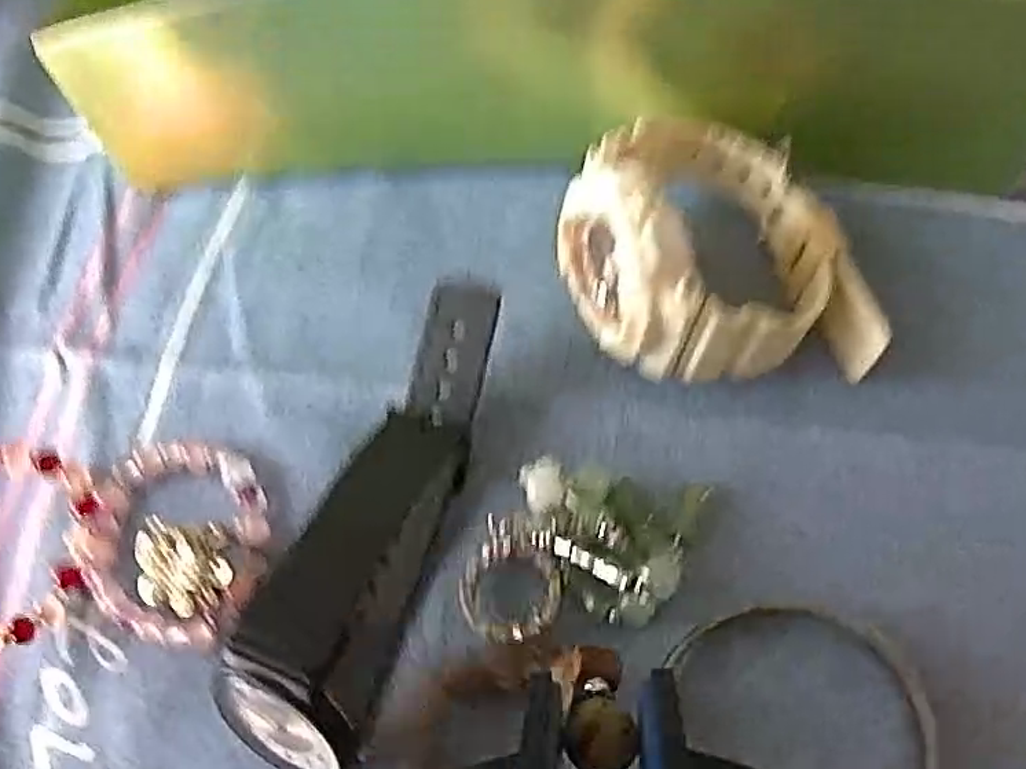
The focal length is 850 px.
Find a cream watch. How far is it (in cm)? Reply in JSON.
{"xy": [629, 268], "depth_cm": 16.8}
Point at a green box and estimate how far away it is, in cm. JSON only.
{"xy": [422, 2], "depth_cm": 16.8}
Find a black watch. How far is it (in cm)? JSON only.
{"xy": [308, 659], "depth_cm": 14.4}
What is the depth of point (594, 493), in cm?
17.8
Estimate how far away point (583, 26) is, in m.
0.174
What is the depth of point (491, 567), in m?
0.182
